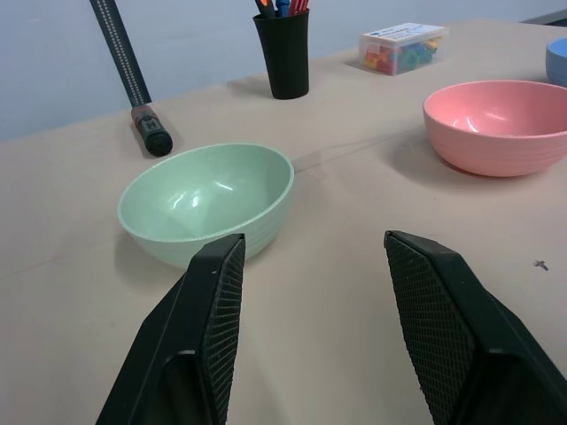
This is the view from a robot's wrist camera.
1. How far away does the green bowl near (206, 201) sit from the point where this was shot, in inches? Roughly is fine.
13 inches.
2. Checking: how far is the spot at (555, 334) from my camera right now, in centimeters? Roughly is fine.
19 centimeters.
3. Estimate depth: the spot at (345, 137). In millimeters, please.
419 millimeters.
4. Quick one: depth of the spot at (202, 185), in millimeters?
327 millimeters.
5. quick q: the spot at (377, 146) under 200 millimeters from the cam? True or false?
False.
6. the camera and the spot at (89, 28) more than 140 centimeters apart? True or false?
False.
